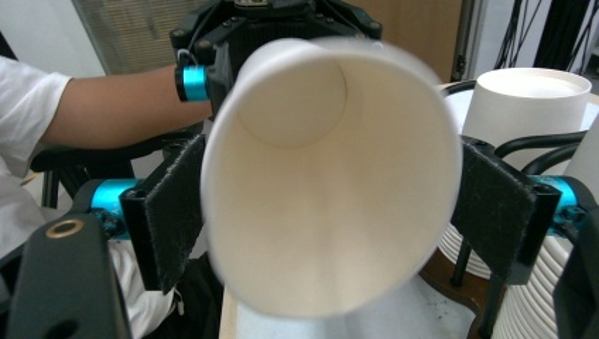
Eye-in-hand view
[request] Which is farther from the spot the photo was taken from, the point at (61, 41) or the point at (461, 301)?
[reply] The point at (61, 41)
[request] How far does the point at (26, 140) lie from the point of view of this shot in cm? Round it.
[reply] 33 cm
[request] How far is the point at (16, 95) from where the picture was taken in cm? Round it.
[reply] 32 cm
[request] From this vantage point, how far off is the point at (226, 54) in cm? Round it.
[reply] 14 cm
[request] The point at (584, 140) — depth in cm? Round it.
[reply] 12 cm
